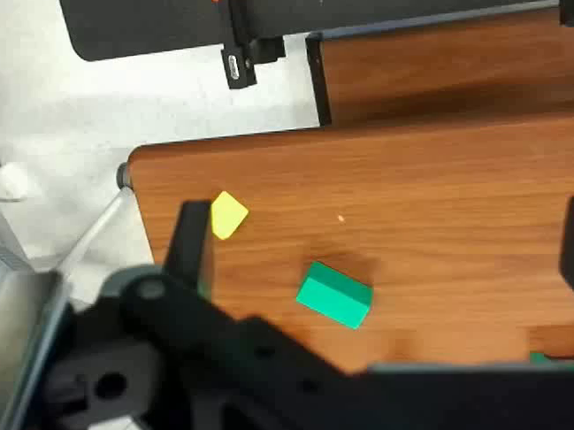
(1) What's the distance to the rectangular green block located at (331, 292) from the camera position? Tell me briefly.
Solution: The camera is separated from the rectangular green block located at (331, 292) by 0.581 m.
(2) How wide must the gripper open to fit around the rectangular green block located at (331, 292)? Tell me briefly.
Solution: The estimated width of the rectangular green block located at (331, 292) is 0.039 m.
(3) From the image, estimate how long the rectangular green block located at (331, 292) really is. Tell me briefly.
Solution: Physically, the rectangular green block located at (331, 292) is about 0.063 m in length.
